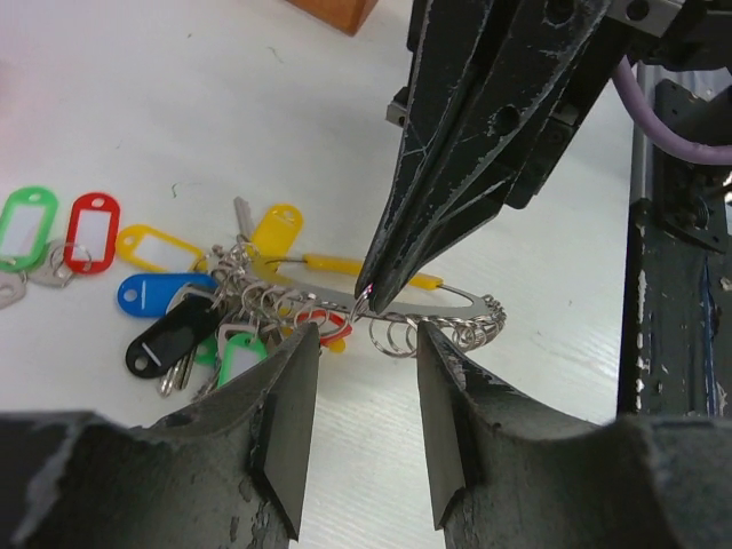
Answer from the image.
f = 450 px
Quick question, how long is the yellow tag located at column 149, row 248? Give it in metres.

About 0.043 metres.

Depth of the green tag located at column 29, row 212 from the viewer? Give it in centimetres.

It's roughly 22.4 centimetres from the lens.

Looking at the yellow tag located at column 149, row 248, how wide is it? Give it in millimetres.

About 22 millimetres across.

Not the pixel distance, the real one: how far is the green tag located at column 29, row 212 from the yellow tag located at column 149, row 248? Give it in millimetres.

The distance is about 59 millimetres.

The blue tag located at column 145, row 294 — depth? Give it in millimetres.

222 millimetres or so.

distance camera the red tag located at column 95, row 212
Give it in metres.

The depth is 0.235 metres.

